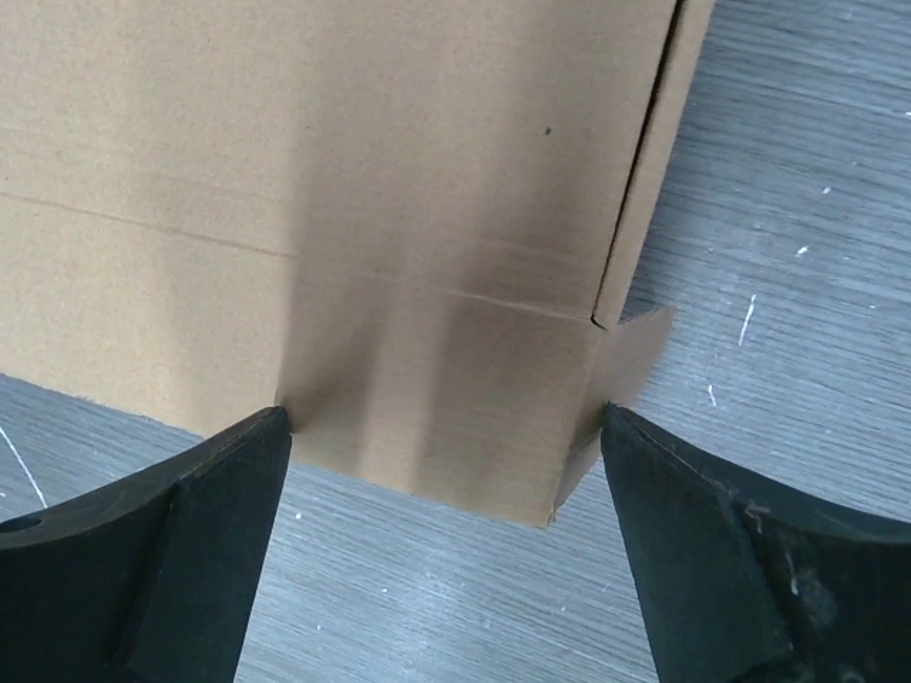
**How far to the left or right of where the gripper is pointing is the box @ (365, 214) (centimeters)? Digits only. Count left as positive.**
+1.6

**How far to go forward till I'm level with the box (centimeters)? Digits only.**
2.0

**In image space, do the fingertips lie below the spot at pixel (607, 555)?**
no

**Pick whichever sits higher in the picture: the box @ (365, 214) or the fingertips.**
the box @ (365, 214)

